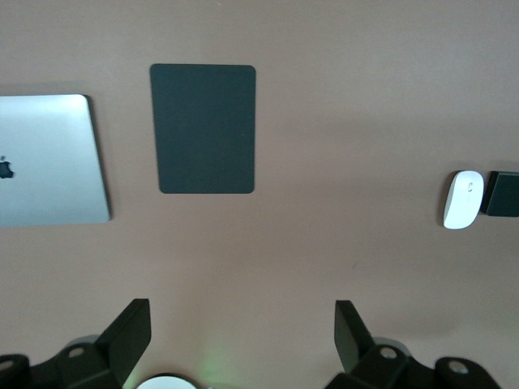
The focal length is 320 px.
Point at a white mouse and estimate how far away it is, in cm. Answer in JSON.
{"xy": [465, 192], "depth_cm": 55.5}
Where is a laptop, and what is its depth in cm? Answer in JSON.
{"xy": [51, 177], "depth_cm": 51.4}
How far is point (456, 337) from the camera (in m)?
0.69
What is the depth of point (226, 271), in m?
0.60
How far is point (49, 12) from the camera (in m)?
0.45
